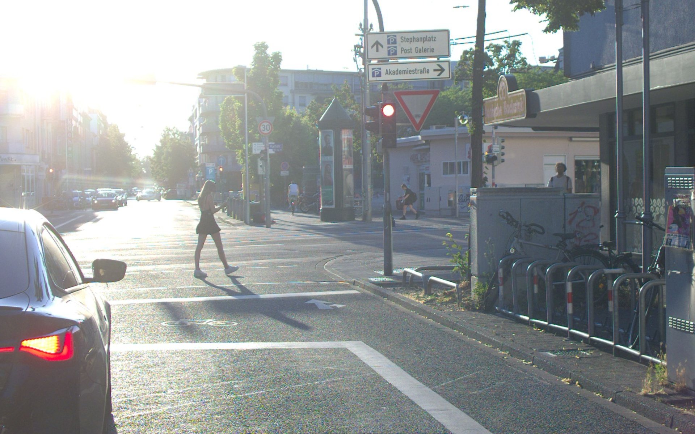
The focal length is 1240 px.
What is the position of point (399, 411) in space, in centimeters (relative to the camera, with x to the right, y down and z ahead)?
(39, 141, 884)

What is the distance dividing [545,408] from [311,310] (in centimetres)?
747

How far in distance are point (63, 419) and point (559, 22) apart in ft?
47.3

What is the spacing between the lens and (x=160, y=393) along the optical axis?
31.0 ft

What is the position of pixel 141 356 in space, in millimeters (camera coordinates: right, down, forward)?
(-1909, 1338, 11627)

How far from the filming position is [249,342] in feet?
42.0

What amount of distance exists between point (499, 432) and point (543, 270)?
23.9ft

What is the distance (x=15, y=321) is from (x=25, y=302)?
0.30 feet

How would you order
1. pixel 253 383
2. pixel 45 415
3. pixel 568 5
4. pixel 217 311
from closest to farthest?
1. pixel 45 415
2. pixel 253 383
3. pixel 217 311
4. pixel 568 5

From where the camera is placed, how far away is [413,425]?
8366 millimetres

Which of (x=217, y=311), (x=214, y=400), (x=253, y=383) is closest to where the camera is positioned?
(x=214, y=400)

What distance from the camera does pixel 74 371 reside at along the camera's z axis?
4917 millimetres

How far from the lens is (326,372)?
10702 mm

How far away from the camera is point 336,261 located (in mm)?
26938

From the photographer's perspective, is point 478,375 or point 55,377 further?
point 478,375

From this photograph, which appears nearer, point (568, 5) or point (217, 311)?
point (217, 311)

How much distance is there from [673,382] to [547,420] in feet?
4.53

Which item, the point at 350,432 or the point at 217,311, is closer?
the point at 350,432

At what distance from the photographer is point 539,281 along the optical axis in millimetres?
13679

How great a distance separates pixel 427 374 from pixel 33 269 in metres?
5.85

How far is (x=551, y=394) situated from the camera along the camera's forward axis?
9594mm

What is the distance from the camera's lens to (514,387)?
9985 millimetres

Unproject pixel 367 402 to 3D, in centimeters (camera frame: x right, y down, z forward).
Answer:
(17, 142, 930)
